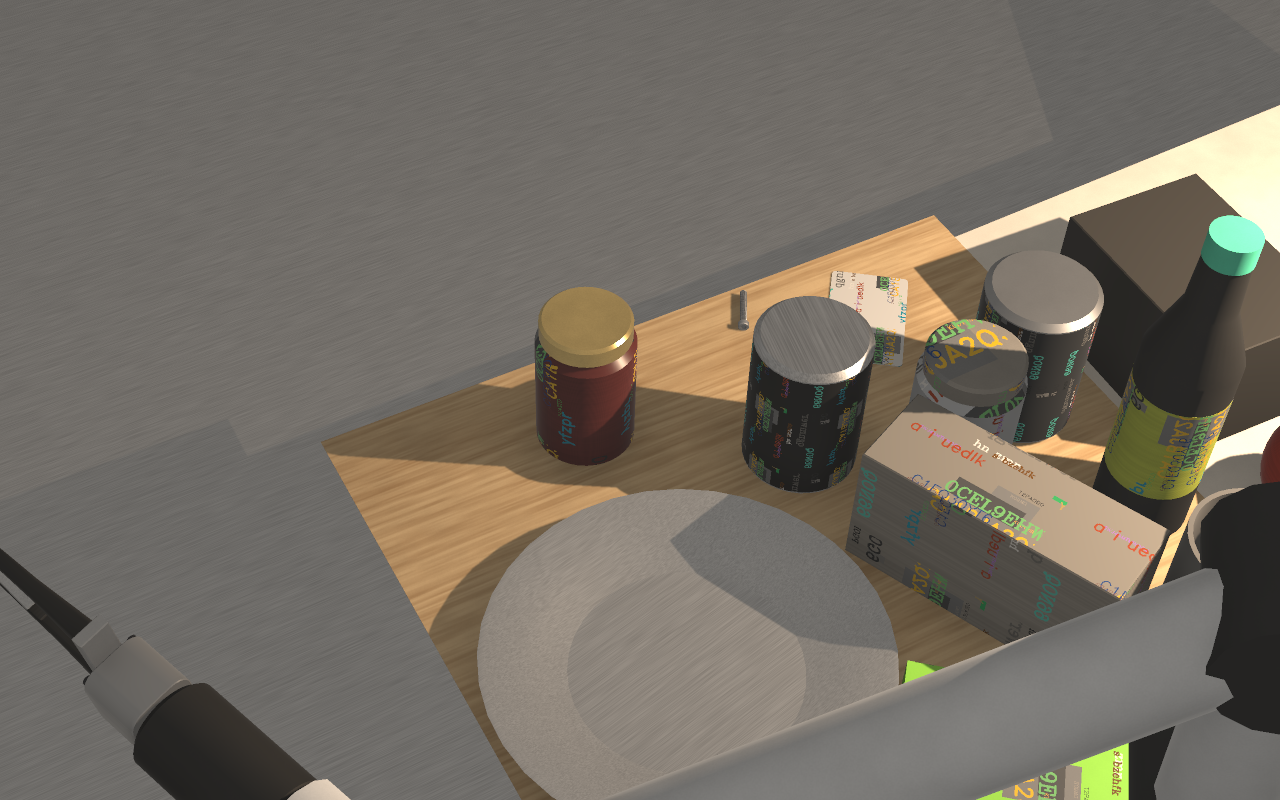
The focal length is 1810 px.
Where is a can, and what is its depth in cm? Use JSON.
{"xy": [1047, 330], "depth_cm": 110.3}
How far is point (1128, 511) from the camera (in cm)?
102.8
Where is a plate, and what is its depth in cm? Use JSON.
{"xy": [672, 638], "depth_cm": 106.7}
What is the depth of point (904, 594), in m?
1.099
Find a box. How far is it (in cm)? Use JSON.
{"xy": [993, 527], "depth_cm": 101.8}
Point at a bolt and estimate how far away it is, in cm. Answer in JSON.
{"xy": [743, 311], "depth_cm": 125.0}
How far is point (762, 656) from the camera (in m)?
1.061
